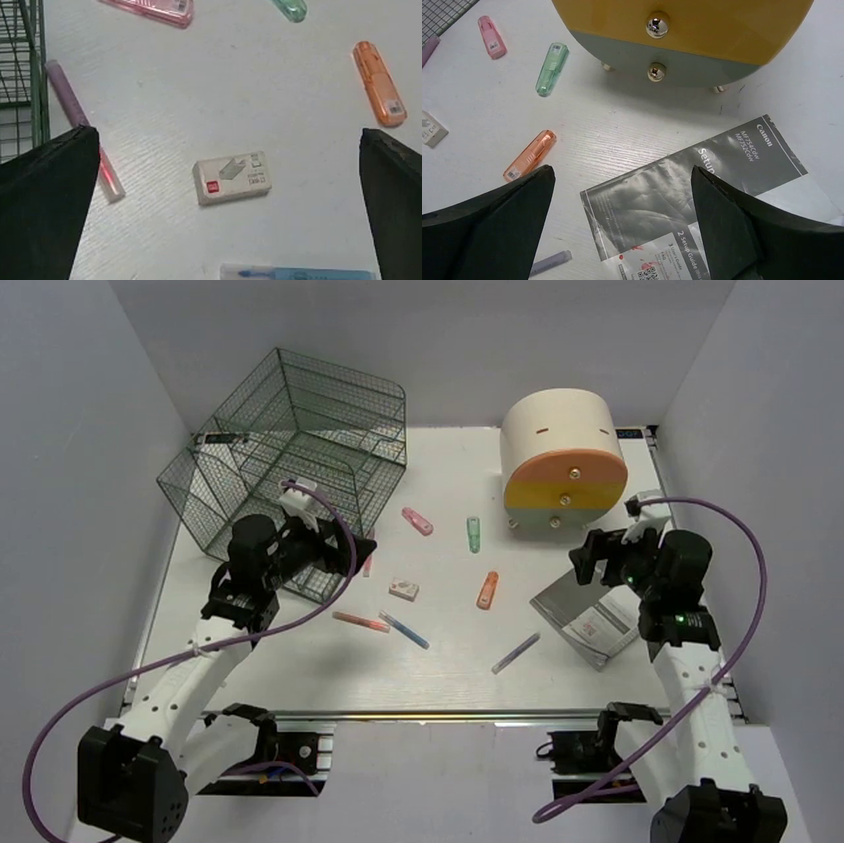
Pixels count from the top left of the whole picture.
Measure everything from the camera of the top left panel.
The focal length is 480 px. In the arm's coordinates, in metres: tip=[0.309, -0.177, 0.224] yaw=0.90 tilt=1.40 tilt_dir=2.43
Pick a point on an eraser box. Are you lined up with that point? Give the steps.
Eraser box: pixel (231, 177)
Spot straight below the gripper: (152, 254)
Offset right in the picture ≈ 0.052 m
Offset up in the picture ≈ 0.055 m
Picture right, in the arm's axes = (cos(yaw), sin(yaw)) = (cos(0.90), sin(0.90)) = (0.622, 0.783)
Picture up, in the arm's axes = (-sin(yaw), cos(yaw)) = (-0.783, 0.622)
Move = offset right × picture right + offset up × picture up = 0.052 × (0.622, 0.783) + 0.055 × (-0.783, 0.622) = (-0.011, 0.075) m
Goal = tip + move = (0.309, -0.177) + (-0.011, 0.075) = (0.298, -0.102) m
Distance to move = √((-0.011)² + 0.075²) = 0.076 m
Lined up (within 0.02 m)? 0.076 ≥ 0.02, so no
